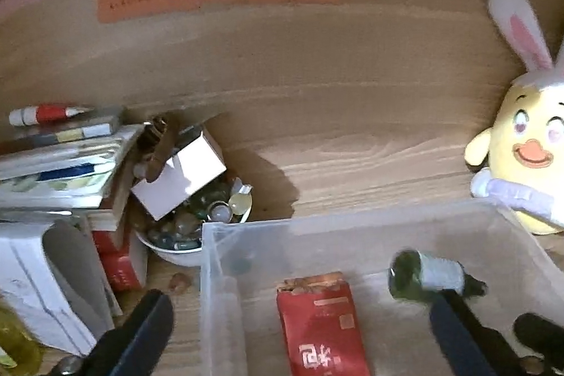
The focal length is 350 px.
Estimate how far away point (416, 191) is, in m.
0.420
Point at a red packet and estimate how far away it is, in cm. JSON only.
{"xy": [327, 356], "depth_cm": 22.6}
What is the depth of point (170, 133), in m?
0.243
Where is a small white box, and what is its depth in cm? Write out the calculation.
Location: (181, 179)
Endpoints: (167, 159), (193, 194)
Size in pixels = √((193 − 167)² + (194 − 159)²) = 44 px
Actual size ≈ 3.4 cm
Distance from the camera = focal length × actual size ÷ size in pixels = 350 × 3.4 ÷ 44 = 27.0 cm
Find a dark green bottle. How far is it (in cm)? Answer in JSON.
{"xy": [425, 283], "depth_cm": 23.8}
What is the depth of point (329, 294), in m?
0.251
